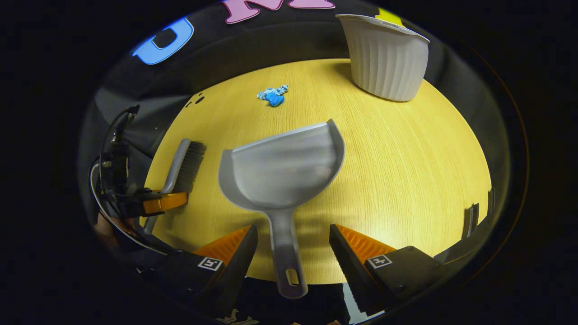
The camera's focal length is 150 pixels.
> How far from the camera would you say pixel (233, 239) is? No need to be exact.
0.11m
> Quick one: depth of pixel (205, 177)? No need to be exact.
0.28m
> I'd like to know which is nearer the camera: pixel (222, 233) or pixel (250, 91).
pixel (222, 233)
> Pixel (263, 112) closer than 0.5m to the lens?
yes
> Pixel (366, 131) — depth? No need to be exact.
0.23m
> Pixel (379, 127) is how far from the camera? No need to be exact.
0.23m
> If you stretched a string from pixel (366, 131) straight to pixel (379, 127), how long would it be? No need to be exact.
0.03m
